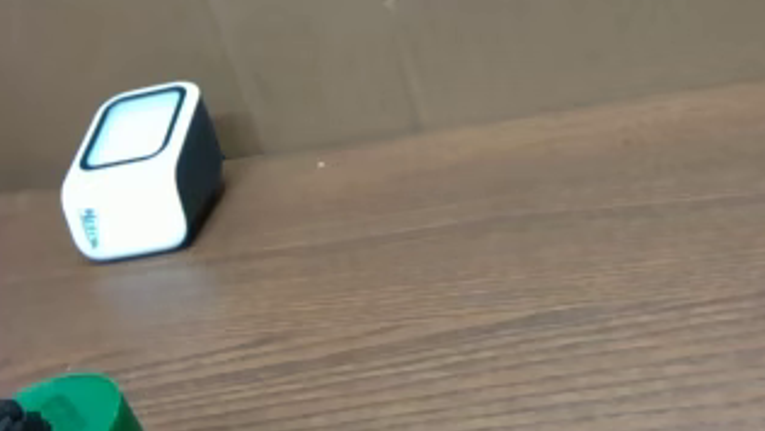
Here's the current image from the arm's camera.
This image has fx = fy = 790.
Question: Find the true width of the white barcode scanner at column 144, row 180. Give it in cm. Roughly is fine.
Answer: Approximately 12 cm.

